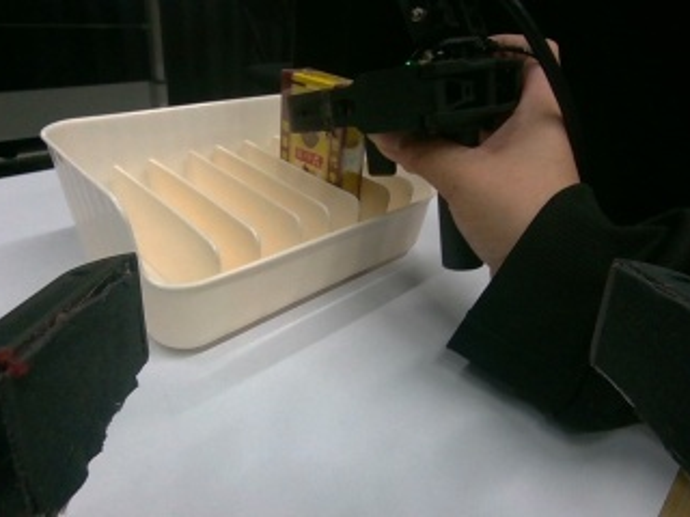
[request] The box near x=311, y=151 — depth? (in cm) Digits only.
[reply] 31.6
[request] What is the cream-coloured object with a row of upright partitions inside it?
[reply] It is a plastic storage bin with dividers.
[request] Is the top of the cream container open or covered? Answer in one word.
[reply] Open
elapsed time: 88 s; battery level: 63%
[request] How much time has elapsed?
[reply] The elapsed time is 88 seconds.
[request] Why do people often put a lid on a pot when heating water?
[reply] A lid keeps heat in, so the water boils sooner.
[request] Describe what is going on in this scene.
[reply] A hand in a dark sleeve holds a black gripper device, which has a small yellow and dark red box at a divided cream container. The container rests on a white surface, and the background is mostly dark. Two dark gripper fingers show at the left and right edges of the view.
